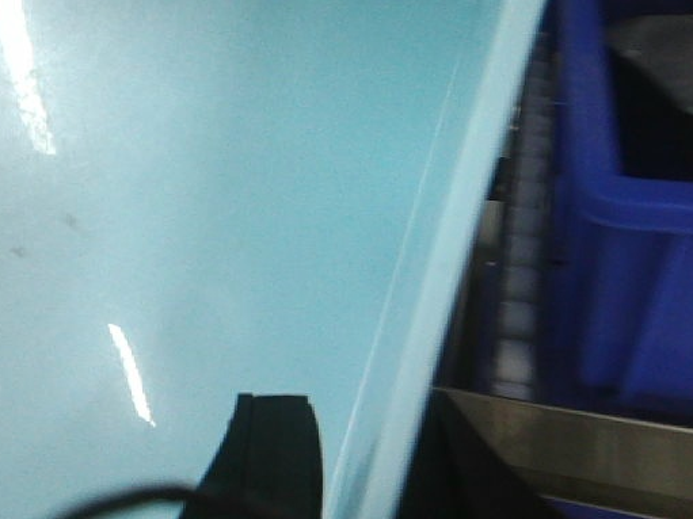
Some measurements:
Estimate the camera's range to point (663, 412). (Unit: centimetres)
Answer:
39.9 cm.
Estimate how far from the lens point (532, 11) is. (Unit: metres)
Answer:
0.139 m.
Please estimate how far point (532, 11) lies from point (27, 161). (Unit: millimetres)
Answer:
149 mm.
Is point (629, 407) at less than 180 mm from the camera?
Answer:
No.
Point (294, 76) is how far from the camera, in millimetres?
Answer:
205 mm.
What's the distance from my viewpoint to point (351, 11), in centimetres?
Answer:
21.2 cm.
